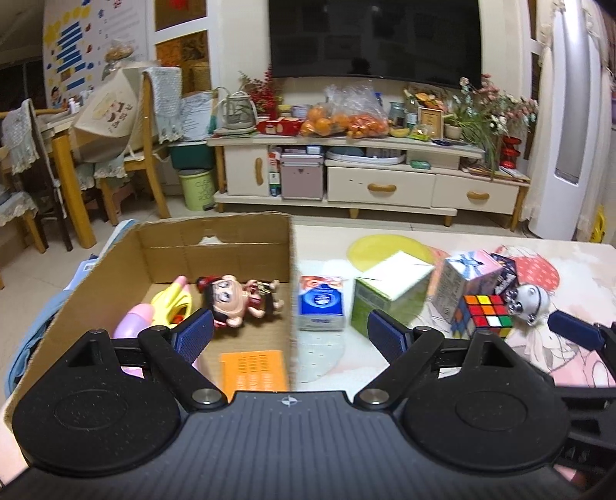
camera range to the surface at <467, 279> ... 27 cm
the surface at <357, 200> depth from viewpoint ... 140 cm
the surface at <488, 285> z-depth ... 28 cm
Distance (the surface at <488, 285>, the surface at <81, 318>) ... 44 cm
